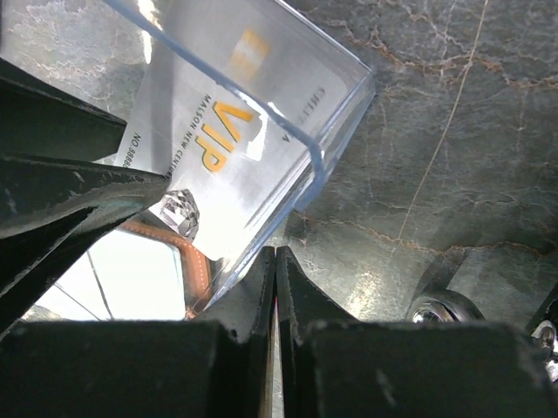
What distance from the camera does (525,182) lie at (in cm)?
11.0

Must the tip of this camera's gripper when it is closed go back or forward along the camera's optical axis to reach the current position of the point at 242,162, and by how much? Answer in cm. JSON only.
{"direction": "back", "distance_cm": 2.5}

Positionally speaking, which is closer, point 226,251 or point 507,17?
point 507,17

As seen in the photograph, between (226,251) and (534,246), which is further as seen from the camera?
(226,251)

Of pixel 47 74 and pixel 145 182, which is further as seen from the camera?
pixel 47 74

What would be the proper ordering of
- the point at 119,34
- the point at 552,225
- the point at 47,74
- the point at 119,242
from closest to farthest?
the point at 552,225 → the point at 119,34 → the point at 47,74 → the point at 119,242

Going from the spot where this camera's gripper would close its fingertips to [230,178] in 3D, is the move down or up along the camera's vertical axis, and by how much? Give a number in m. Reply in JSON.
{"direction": "up", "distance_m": 0.028}

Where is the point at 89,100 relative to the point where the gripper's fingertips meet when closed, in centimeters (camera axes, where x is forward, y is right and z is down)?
(0.7, -7.8, -6.3)

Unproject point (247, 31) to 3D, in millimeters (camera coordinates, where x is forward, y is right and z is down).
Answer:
(110, -9, -52)

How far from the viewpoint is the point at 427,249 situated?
13.4 cm

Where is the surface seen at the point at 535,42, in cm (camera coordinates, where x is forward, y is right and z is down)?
(9.3, 6.4, -4.2)

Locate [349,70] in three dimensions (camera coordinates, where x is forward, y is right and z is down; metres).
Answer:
(0.105, 0.020, -0.039)

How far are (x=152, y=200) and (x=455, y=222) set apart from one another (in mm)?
104

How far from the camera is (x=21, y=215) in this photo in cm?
6.4

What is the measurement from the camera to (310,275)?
0.161 m

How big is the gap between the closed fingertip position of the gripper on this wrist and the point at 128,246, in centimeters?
7.6

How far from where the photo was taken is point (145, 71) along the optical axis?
0.140 meters

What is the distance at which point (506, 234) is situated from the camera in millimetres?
120

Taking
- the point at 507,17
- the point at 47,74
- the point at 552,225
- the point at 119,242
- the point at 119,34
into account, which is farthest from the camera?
the point at 119,242

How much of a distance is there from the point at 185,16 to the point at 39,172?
2.68 inches

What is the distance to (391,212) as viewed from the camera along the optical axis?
0.132 meters

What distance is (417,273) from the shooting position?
140mm

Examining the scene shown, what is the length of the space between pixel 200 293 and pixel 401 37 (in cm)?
13.8

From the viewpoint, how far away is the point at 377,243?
140 mm

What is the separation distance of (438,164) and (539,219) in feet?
0.113

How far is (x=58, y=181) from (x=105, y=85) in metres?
0.085
